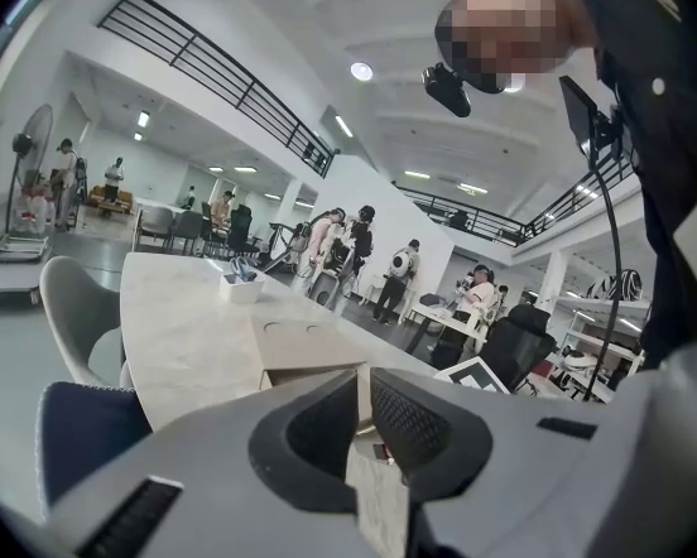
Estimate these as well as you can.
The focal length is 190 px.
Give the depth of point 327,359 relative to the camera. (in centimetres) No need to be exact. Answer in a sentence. Along the camera's viewing axis, point 327,359 is 38 cm out.
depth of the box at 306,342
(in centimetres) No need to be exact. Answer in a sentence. The camera is separated from the box at 306,342 by 42 cm.
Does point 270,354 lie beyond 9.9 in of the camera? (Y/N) Y.
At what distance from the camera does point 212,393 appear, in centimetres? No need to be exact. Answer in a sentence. Looking through the camera, point 212,393 is about 24 cm away.
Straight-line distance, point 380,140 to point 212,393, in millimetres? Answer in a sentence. Point 380,140 and point 212,393 sit about 8090 mm from each other.
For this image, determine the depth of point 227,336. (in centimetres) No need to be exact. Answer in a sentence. In this image, the depth of point 227,336 is roughly 39 cm.
